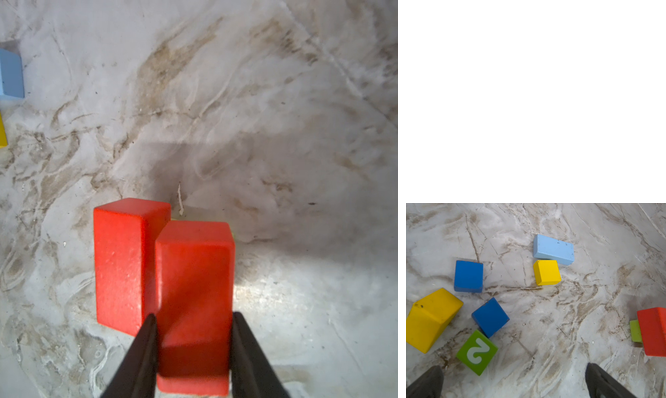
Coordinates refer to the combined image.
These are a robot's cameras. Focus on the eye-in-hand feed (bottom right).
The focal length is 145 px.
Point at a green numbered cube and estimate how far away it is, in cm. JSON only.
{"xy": [477, 352], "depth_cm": 14.2}
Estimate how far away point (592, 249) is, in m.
0.258
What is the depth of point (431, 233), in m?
0.177
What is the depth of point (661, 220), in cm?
36.5
